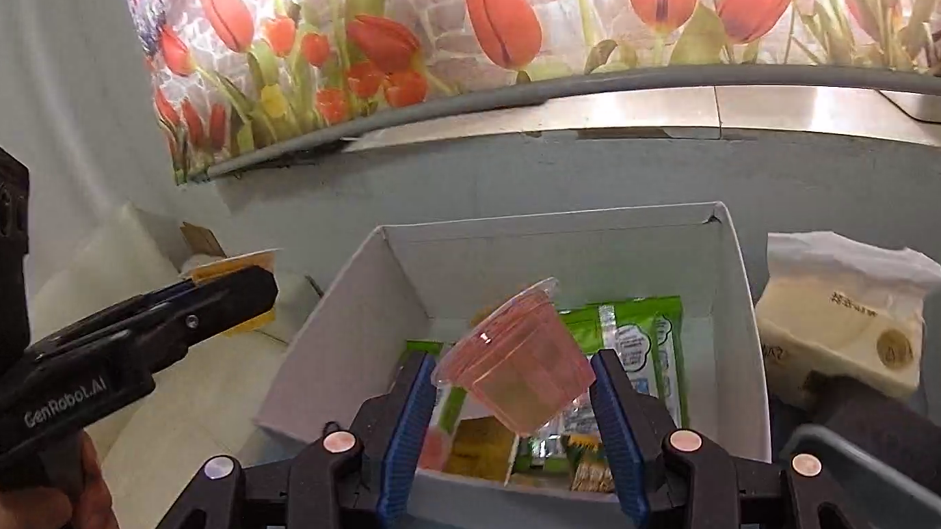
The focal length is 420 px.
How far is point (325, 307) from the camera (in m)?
0.294
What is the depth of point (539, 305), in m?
0.114
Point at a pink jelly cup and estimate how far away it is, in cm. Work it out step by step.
Pixel: (518, 361)
Endpoints: (486, 318), (561, 410)
Span in the image = sqrt((561 - 486)^2 + (410 - 318)^2) = 119 px
Actual span: about 3.3 cm
Distance = focal length * actual span / span in the image = 420 * 3.3 / 119 = 11.6 cm
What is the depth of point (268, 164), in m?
0.601
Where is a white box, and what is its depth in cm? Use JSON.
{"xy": [415, 281], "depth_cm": 38.6}
